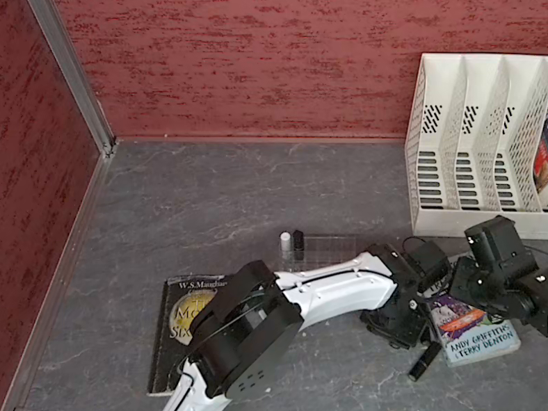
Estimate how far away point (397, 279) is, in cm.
66.0
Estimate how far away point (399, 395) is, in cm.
85.8
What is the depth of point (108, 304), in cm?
95.8
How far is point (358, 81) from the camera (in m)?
1.14
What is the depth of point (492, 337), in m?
0.89
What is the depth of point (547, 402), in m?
0.85
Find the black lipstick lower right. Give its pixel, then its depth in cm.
(416, 371), 86.7 cm
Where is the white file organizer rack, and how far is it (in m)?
(471, 131), 1.177 m
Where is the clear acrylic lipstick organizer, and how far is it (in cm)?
(318, 254), 101.2 cm
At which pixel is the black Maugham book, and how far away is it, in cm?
(179, 297), 94.8 cm
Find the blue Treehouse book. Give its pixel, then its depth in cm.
(468, 334), 90.1 cm
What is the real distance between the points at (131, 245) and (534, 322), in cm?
78.8
